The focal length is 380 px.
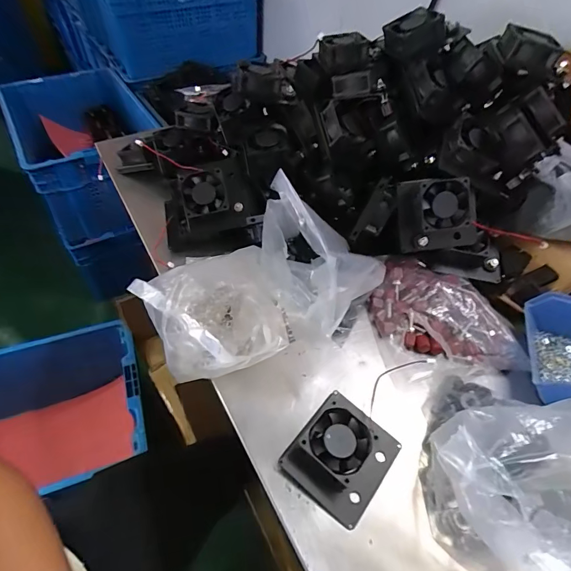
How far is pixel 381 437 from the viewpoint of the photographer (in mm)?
393

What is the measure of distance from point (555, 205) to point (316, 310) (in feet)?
1.139

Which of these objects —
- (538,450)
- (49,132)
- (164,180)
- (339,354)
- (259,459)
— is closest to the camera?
(538,450)

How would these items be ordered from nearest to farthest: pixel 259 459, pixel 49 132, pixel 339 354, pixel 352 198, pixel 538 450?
pixel 538 450 < pixel 259 459 < pixel 339 354 < pixel 352 198 < pixel 49 132

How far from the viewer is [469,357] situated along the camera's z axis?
0.456 m

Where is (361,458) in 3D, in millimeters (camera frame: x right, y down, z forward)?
(72, 163, 363)

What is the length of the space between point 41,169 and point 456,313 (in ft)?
3.821

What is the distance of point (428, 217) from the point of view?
47.2 cm

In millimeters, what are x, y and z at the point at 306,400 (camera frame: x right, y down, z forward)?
(24, 130, 431)

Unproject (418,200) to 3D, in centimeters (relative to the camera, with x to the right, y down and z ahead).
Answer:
(16.3, -10.4, 46.7)

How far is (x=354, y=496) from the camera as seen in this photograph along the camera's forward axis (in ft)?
1.188

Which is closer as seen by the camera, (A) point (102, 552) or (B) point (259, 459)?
(B) point (259, 459)

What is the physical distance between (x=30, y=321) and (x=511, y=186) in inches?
70.36

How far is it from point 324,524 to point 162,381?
72.5 centimetres

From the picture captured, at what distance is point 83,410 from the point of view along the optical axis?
4.040ft

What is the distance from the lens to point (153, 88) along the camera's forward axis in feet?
4.615

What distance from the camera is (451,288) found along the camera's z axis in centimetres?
48.5

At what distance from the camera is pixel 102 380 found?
1.238 metres

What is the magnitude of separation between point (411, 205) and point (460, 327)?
0.539ft

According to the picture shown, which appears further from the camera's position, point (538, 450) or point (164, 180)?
point (164, 180)

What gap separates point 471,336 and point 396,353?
9.5cm

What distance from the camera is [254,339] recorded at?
0.448 metres
